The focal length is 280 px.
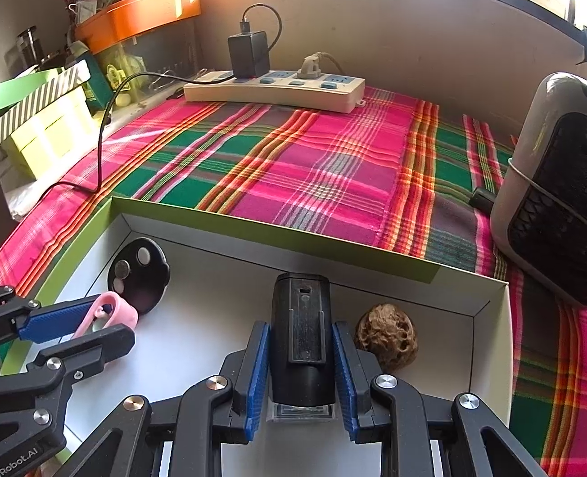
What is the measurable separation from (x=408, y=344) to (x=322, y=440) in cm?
5.6

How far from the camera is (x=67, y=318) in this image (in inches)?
4.16

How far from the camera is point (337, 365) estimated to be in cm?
9.5

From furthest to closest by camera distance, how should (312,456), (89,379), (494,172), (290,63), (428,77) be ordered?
(290,63)
(428,77)
(494,172)
(89,379)
(312,456)

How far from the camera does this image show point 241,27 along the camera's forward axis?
289 mm

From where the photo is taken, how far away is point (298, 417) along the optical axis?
92mm

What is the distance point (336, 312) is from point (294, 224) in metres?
0.066

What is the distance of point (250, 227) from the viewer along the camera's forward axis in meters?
0.135

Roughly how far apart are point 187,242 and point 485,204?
0.218 meters

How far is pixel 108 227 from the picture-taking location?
161 mm

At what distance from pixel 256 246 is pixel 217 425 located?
94mm

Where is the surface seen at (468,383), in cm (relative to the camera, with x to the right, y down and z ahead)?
(8.6, 6.9, 10.2)

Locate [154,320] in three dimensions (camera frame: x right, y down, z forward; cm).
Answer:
(-7.8, 4.4, 13.6)

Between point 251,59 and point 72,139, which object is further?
point 72,139

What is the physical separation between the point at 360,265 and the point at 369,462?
9.1 centimetres

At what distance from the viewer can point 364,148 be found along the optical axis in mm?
236

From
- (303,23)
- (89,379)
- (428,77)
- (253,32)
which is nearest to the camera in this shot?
(89,379)

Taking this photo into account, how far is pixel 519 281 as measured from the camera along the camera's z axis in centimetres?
13.7

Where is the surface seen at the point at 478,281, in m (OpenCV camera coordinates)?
(0.085, 0.018, 0.106)

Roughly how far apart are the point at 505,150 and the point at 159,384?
39.5 cm

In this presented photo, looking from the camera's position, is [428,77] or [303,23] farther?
[303,23]

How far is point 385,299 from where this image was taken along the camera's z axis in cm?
13.5

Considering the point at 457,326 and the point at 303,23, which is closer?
the point at 457,326
